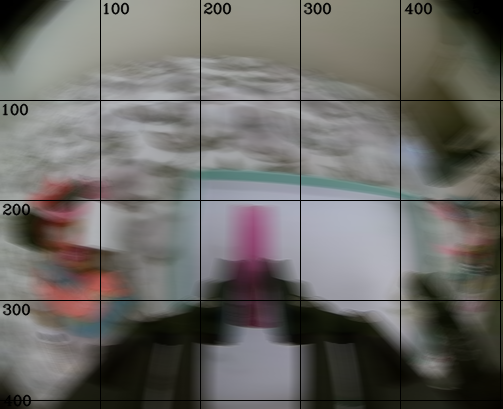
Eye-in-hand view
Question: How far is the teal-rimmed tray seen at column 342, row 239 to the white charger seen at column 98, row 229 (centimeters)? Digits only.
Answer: 23.7

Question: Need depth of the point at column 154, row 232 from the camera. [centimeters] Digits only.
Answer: 16.7

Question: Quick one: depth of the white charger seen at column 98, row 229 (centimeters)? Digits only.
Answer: 13.0

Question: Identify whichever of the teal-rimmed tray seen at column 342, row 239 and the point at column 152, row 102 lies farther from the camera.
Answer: point at column 152, row 102

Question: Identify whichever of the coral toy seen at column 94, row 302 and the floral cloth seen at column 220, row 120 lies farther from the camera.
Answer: floral cloth

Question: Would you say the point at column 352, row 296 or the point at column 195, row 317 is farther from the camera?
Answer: point at column 352, row 296

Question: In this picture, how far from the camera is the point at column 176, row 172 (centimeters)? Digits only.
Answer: 18.8

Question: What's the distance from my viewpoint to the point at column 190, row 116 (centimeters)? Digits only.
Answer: 20.8

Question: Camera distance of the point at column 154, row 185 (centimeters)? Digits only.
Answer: 18.1

